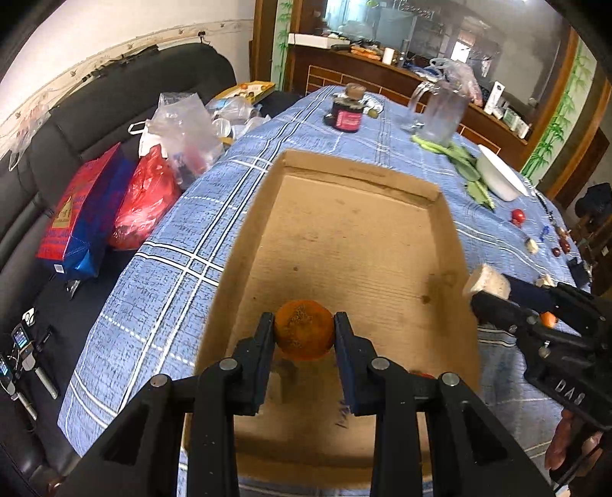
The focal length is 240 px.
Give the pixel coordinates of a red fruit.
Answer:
[419,374]

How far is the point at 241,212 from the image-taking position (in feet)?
0.766

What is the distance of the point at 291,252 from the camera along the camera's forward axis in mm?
218

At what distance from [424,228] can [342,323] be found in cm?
21.2

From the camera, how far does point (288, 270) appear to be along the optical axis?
207mm

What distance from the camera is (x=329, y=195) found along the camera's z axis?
0.879 feet

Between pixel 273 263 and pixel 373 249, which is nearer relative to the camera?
pixel 273 263

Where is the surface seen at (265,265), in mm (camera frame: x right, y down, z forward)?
(-35, 7, 207)

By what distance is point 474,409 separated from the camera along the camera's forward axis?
0.154 feet

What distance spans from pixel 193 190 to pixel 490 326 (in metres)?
0.378

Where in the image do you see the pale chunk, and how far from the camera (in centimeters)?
(488, 282), 12.4 centimeters

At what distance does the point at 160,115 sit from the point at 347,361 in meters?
0.690

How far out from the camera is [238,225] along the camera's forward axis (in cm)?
22.4

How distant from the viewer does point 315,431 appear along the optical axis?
13.5 cm

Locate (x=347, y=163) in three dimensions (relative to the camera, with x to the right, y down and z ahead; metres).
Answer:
(0.050, -0.110, 0.255)

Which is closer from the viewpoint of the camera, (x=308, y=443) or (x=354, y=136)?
(x=308, y=443)

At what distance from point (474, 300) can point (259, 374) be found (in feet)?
0.453

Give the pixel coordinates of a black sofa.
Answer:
[96,115]

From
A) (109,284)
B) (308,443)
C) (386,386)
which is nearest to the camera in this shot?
(386,386)

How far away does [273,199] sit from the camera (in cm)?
24.8

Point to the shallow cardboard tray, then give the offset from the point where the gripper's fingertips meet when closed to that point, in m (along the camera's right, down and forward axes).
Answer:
(356, 245), offset (0.051, -0.047, 0.100)
